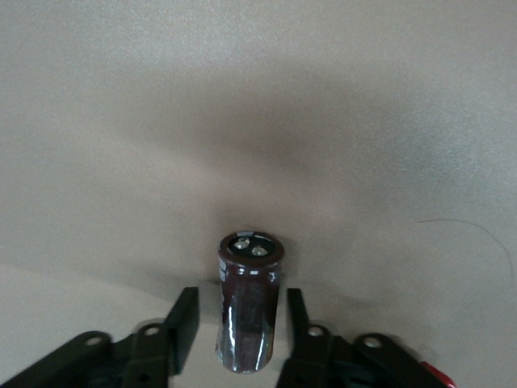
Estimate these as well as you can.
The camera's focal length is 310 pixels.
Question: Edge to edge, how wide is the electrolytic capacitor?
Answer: About 2.5 centimeters, judging by the image.

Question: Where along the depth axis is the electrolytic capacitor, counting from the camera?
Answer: About 13.5 centimeters from the camera.

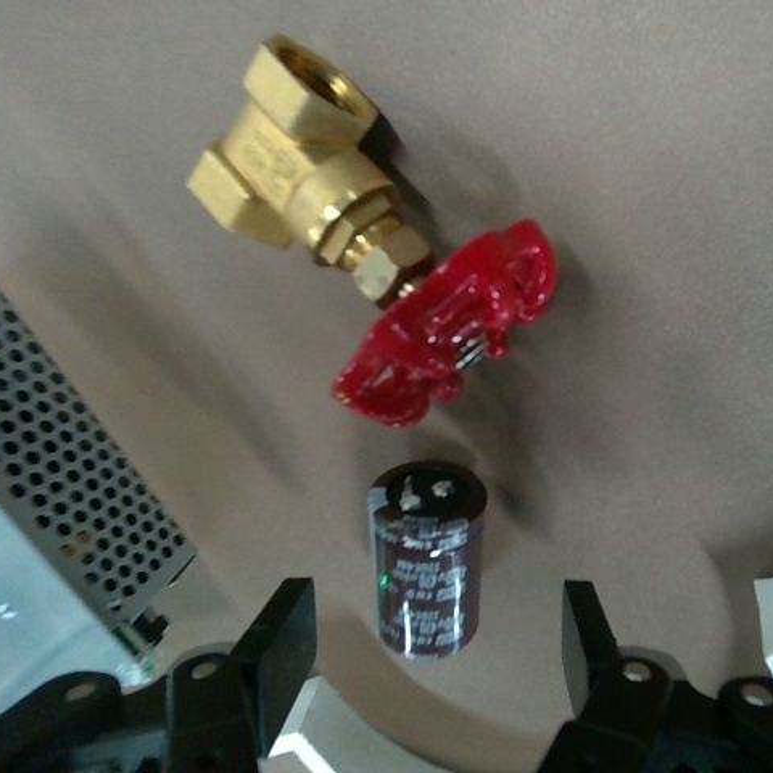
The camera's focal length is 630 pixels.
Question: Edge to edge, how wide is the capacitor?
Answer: About 2.7 centimeters, judging by the image.

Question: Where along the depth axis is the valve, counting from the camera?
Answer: About 11.9 centimeters from the camera.

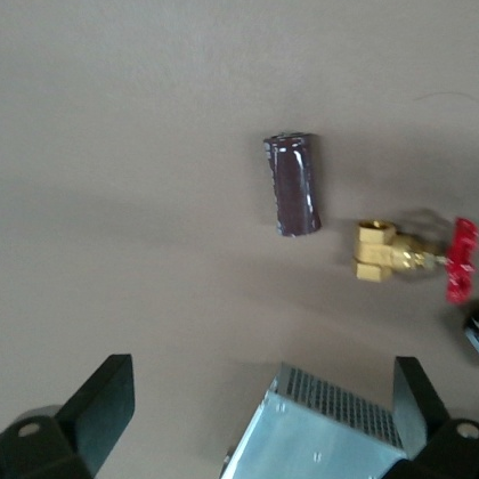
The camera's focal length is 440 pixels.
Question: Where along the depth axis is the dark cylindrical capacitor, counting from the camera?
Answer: About 27.2 centimeters from the camera.

